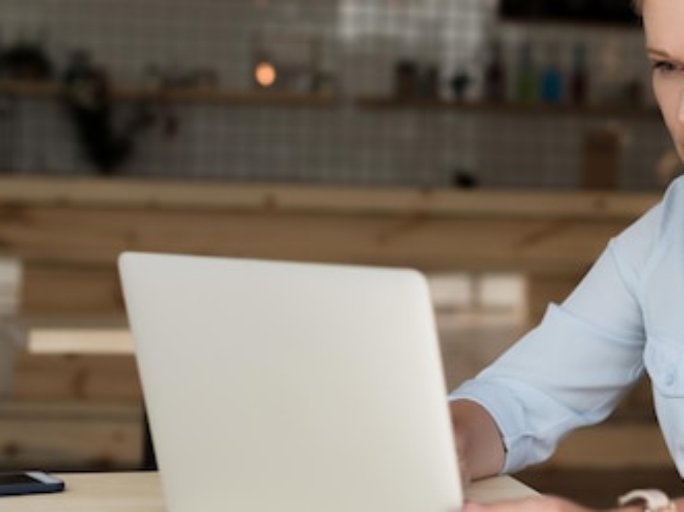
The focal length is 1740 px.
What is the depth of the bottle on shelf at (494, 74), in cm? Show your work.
Edge pixels: (495, 38), (494, 103)
Physical span ~ 28.5 cm
Span in pixels = sqrt((495 - 494)**2 + (103 - 38)**2) = 65 px
Depth = focal length * physical span / span in pixels = 1740 * 28.5 / 65 = 762.9 cm
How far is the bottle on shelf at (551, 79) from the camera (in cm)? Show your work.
Edge pixels: (551, 61), (551, 104)
Physical span ~ 19.1 cm
Span in pixels = 104 - 61 = 43 px
Depth = focal length * physical span / span in pixels = 1740 * 19.1 / 43 = 772.9 cm
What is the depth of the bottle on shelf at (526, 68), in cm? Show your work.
Edge pixels: (526, 41), (526, 102)
Physical span ~ 27.3 cm
Span in pixels = 102 - 41 = 61 px
Depth = focal length * physical span / span in pixels = 1740 * 27.3 / 61 = 778.7 cm
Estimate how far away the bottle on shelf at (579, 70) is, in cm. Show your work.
Edge pixels: (579, 43), (578, 105)
Physical span ~ 27.9 cm
Span in pixels = sqrt((579 - 578)**2 + (105 - 43)**2) = 62 px
Depth = focal length * physical span / span in pixels = 1740 * 27.9 / 62 = 783.0 cm
